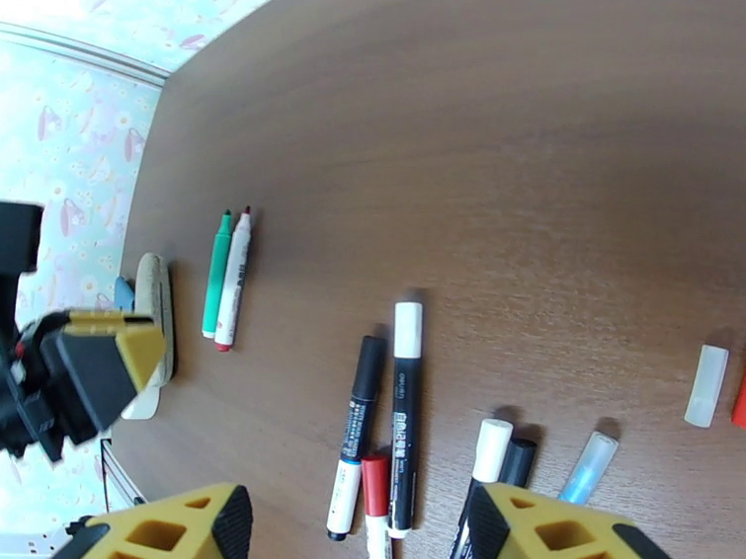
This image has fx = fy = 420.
Which direction and how far sideways to align the fingertips with the loose white cap near (705,385)?
5.8 inches to the right.
The loose white cap near (705,385): how far in front of the fingers, along the direction the hand points?
1.6 inches ahead.
